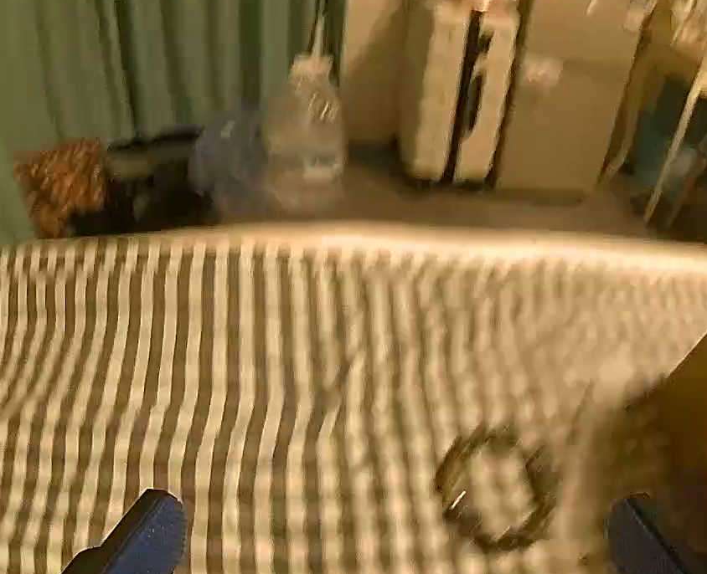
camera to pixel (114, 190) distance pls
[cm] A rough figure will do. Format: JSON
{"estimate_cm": 146}
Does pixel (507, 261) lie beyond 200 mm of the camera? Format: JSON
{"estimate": true}
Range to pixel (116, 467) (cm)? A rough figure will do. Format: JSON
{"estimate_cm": 27}
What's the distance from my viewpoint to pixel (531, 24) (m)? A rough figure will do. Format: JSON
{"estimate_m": 1.31}
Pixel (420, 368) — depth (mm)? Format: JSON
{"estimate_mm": 329}
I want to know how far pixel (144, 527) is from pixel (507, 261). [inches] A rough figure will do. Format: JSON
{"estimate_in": 14}
